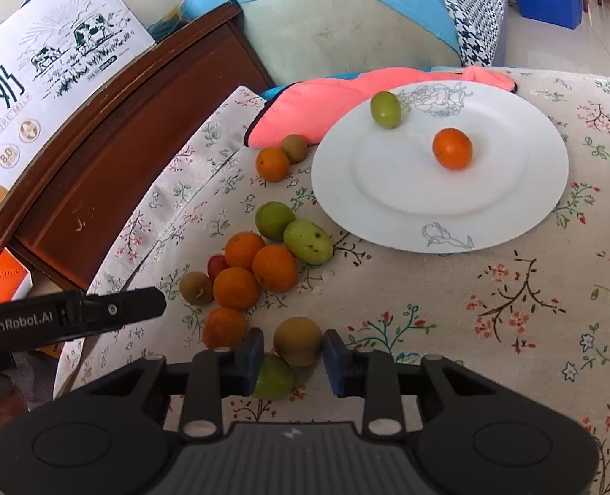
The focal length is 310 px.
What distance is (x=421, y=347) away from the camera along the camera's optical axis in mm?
150

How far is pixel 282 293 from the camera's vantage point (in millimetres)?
214

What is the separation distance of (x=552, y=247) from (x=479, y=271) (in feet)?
0.173

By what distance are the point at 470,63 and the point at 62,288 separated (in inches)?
26.64

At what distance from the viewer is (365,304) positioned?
18.1 cm

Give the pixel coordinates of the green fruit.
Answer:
[386,110]

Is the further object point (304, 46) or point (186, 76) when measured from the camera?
point (304, 46)

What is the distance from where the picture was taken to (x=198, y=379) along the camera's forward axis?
0.239 ft

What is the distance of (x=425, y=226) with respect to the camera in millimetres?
181

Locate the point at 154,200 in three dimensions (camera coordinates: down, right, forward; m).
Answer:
(-0.060, -0.184, 0.351)

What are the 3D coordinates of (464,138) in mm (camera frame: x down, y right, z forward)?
(-77, 111, 190)

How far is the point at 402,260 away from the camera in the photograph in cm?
18.6

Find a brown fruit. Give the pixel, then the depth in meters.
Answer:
(298,342), 0.142 meters

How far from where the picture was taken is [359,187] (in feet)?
0.756

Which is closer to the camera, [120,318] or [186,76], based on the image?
[120,318]

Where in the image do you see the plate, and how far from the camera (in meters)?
[444, 215], 0.185 meters

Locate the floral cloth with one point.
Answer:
(486, 299)

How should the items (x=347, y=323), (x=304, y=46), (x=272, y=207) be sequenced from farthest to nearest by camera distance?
(x=304, y=46) > (x=272, y=207) > (x=347, y=323)

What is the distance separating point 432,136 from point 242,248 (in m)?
0.179

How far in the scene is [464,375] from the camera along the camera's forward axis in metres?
0.073

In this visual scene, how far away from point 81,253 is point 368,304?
1.118 ft

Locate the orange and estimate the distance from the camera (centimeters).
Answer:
[452,149], 19.2 centimeters
